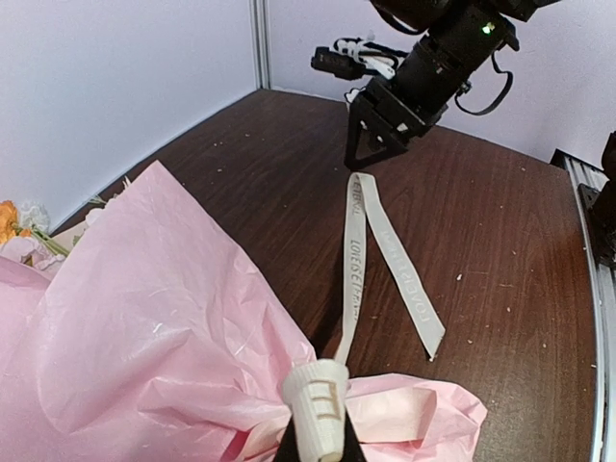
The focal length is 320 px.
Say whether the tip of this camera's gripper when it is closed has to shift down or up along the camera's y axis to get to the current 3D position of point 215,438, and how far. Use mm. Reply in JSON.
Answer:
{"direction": "down", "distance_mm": 71}

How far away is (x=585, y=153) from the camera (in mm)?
499

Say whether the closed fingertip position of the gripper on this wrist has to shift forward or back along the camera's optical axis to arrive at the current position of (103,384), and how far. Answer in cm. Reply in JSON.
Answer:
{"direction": "forward", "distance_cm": 4.7}

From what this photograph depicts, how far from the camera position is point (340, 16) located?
0.58 metres

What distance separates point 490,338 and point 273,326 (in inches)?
7.92

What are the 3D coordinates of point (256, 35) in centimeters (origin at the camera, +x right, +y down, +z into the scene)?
(-14.3, -49.4, 66.4)

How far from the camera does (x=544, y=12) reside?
0.38 m

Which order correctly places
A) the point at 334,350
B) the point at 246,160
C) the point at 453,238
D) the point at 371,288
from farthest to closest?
the point at 246,160
the point at 453,238
the point at 371,288
the point at 334,350

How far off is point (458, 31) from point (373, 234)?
23.1 centimetres

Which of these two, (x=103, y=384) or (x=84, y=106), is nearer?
(x=103, y=384)

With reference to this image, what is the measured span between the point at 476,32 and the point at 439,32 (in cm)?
3.2

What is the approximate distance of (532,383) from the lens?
0.23 m

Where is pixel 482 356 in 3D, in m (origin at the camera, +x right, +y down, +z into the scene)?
(0.151, 0.105, 0.255)

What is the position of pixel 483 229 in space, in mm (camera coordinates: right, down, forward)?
(211, -14, 372)

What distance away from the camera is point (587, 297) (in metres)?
0.29

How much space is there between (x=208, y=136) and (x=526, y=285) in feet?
1.79

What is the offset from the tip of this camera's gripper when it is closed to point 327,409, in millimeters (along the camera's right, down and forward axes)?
(2, -12, -22)

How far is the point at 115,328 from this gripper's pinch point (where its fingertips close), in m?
0.13

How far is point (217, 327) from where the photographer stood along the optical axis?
0.669ft

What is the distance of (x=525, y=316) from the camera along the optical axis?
282mm

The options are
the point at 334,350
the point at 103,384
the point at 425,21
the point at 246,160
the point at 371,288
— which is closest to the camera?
the point at 103,384

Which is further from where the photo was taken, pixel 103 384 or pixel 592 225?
pixel 592 225

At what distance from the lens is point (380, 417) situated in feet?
0.58

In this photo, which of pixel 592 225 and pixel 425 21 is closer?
pixel 425 21

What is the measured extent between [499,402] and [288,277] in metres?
0.23

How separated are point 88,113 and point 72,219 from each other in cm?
17.0

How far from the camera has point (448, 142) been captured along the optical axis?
0.53 meters
